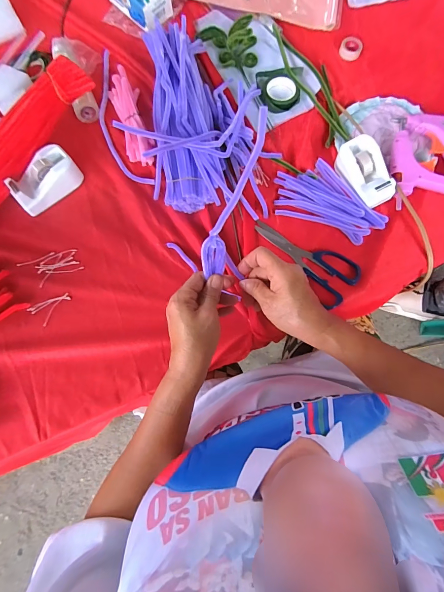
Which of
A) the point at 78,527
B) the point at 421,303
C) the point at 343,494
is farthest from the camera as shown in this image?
the point at 421,303

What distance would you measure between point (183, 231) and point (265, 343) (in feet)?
0.696

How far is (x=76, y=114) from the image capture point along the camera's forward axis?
48.3cm

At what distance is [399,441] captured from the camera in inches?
7.43

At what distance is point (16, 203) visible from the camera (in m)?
0.454

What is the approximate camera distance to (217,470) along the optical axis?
21.0cm

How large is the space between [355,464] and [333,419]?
3.9cm

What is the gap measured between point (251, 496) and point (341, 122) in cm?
56.0

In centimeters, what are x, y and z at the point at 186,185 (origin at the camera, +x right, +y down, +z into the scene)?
(-5.4, -16.6, 45.1)

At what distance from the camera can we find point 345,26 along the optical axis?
1.783 feet

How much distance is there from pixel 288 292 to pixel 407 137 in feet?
1.209

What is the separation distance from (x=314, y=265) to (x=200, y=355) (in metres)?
0.240

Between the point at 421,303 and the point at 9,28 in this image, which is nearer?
the point at 9,28

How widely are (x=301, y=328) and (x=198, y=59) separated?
1.633 feet

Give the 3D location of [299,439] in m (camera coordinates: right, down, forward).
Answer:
(0.054, 0.100, 0.209)

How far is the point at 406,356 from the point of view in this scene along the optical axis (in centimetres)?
31.3

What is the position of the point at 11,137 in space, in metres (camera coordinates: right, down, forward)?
(-0.293, -0.220, 0.417)

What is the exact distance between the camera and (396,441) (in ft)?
0.621

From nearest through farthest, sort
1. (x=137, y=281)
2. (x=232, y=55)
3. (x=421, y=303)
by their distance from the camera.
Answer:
(x=137, y=281)
(x=232, y=55)
(x=421, y=303)

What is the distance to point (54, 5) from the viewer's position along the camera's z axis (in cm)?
55.7

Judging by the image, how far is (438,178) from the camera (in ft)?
1.529

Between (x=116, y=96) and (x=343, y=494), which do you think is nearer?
(x=343, y=494)

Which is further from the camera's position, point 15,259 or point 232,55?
point 232,55
